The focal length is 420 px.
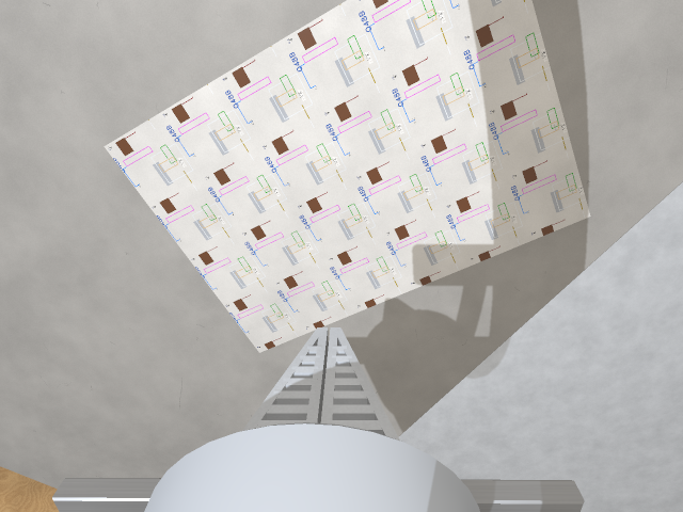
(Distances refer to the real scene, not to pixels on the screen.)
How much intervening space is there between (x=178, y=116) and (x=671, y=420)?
165.2 cm

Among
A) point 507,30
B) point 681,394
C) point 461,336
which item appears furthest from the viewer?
point 681,394

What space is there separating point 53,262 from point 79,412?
0.173 m

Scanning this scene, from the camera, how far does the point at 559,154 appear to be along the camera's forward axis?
0.296 metres

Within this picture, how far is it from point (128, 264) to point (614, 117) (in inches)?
14.96

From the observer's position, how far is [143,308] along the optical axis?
0.364 m

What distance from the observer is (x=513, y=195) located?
0.311 metres

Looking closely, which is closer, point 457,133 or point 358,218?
point 457,133

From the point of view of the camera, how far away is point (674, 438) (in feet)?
4.408

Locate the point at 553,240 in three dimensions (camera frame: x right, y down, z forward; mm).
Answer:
(165, -12, 326)

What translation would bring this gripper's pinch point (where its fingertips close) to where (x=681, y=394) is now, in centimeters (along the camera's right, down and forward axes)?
(102.9, 38.2, 108.9)

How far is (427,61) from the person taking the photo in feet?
0.891

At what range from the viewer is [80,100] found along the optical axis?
28.8cm

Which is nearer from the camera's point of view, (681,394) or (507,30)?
(507,30)

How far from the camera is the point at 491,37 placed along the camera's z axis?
0.869 ft

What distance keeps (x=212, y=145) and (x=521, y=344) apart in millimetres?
1125

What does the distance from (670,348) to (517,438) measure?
0.523 meters

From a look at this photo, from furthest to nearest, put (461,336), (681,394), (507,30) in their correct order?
(681,394), (461,336), (507,30)

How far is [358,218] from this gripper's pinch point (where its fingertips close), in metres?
0.166

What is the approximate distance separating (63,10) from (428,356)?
37.4 centimetres

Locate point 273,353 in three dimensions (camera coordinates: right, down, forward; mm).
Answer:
(-62, 90, 383)

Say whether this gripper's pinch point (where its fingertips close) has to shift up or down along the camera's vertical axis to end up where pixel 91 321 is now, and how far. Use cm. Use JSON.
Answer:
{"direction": "down", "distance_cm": 2.4}

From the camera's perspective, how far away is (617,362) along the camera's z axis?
121.0 cm

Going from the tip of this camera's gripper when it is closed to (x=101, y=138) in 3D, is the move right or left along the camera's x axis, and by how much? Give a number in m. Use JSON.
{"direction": "left", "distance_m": 0.167}

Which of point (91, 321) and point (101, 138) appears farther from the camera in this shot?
point (91, 321)

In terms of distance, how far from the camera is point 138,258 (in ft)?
1.123

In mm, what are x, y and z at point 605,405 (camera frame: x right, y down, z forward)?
(814, 462, 1287)
